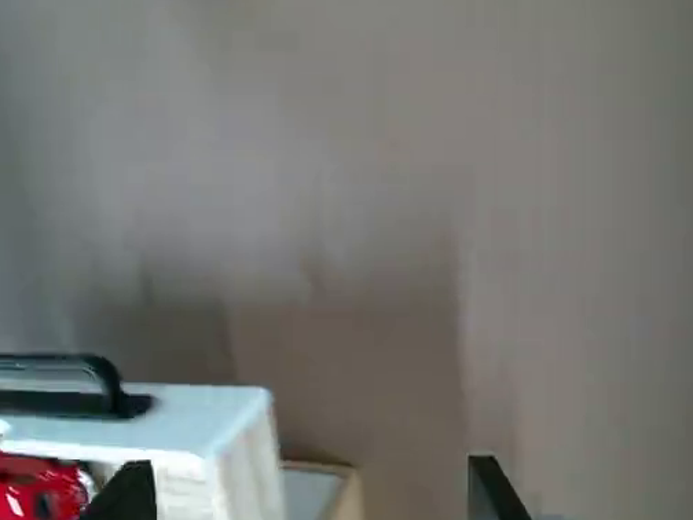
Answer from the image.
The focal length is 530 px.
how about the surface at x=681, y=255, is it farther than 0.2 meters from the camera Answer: Yes
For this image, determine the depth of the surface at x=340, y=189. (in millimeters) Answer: Roughly 414 millimeters.
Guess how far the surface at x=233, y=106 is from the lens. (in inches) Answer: Approximately 16.8 inches.
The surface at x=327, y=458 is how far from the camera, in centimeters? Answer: Around 47.8 centimeters.
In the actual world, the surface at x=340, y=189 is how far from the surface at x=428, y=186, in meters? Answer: About 0.068 meters, straight-line.
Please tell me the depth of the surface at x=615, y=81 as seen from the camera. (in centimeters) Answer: The depth is 34.0 centimeters.
